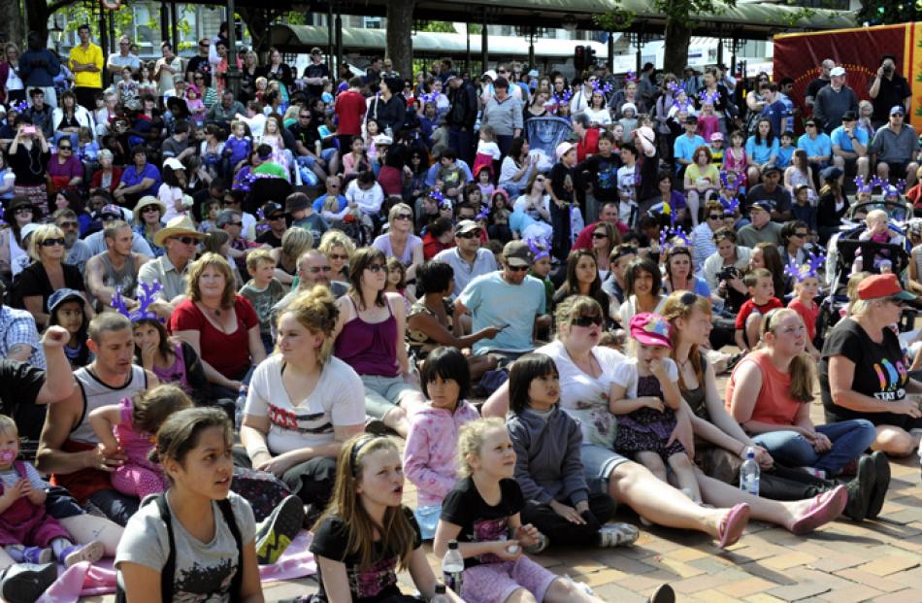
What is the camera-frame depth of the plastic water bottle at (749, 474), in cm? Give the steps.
Opposite edges: (751, 447), (748, 493)
Physical size across the view ≈ 24.0 cm
Size in the image = √((751 − 748)² + (493 − 447)²) = 46 px
Focal length ≈ 1250 px
Distance from the camera = focal length × physical size / size in the image = 1250 × 24.0 / 46 = 652.2 cm
